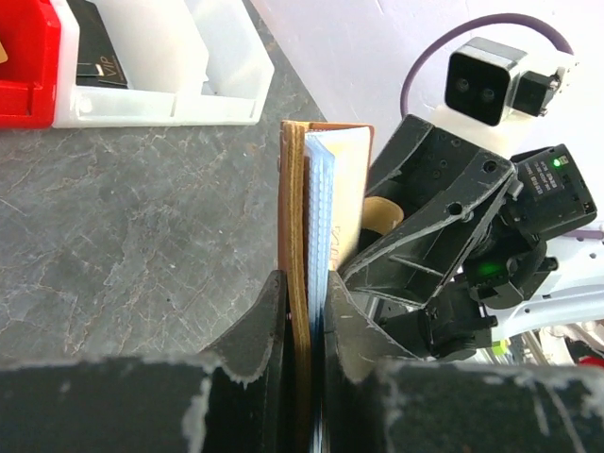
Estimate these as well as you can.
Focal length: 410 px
In camera coordinates, pixel 89,327 has a depth of 27 cm.
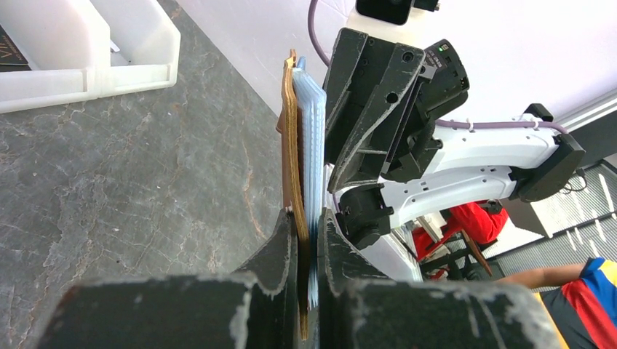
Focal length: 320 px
In camera coordinates, pixel 371,276 has a depth of 7 cm.
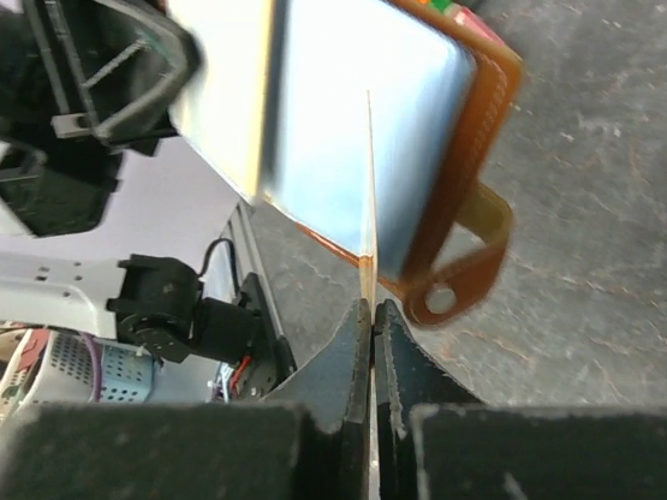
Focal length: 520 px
In camera coordinates, pixel 613,397 has a depth of 22 cm.
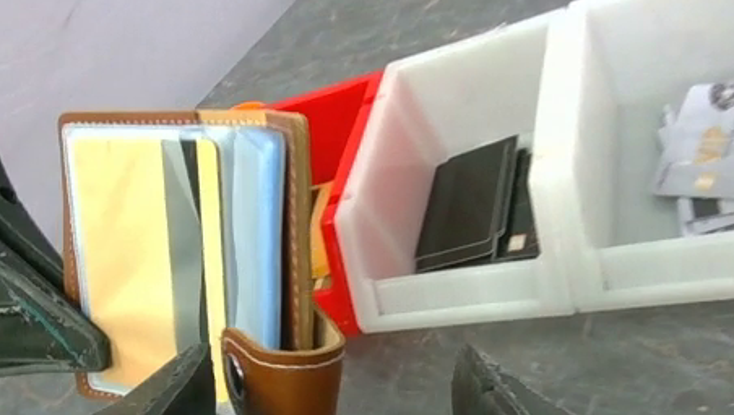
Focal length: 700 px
In camera coordinates, pixel 288,373 has a depth of 14 cm.
